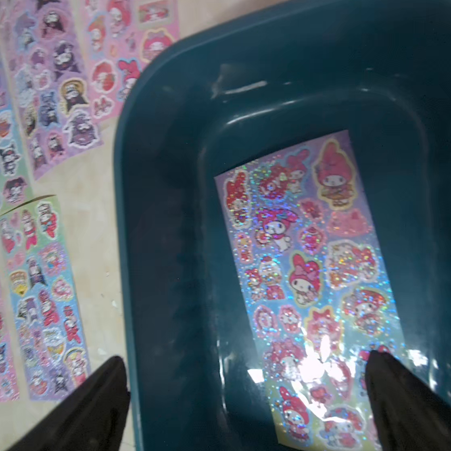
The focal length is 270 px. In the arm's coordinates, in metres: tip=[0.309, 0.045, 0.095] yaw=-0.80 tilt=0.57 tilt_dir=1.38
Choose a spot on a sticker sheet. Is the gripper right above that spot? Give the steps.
Sticker sheet: at (307, 255)
Spot straight below the gripper: (291, 304)
Gap right in the image: about 0.009 m
Gap up in the image: about 0.028 m
Image right, in the arm's axes = (cos(yaw), sin(yaw)) = (cos(-0.80), sin(-0.80)) = (0.697, -0.717)
Image up, in the arm's axes = (-sin(yaw), cos(yaw)) = (0.717, 0.697)
Move = gap right * image right + gap up * image up = 0.009 * (0.697, -0.717) + 0.028 * (0.717, 0.697) = (0.026, 0.013) m
Target = tip + move = (0.309, 0.045) + (0.026, 0.013) = (0.335, 0.058) m
Length of the move = sqrt(0.026^2 + 0.013^2) = 0.029 m
Lined up (within 0.02 m)? 0.029 >= 0.02, so no
